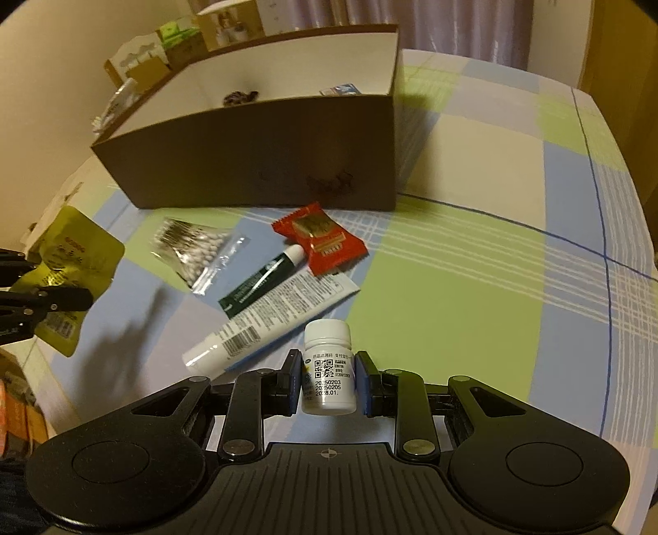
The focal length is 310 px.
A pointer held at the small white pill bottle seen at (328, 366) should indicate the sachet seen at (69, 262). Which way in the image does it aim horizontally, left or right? Left
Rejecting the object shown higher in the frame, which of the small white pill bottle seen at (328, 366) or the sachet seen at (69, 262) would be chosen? The small white pill bottle
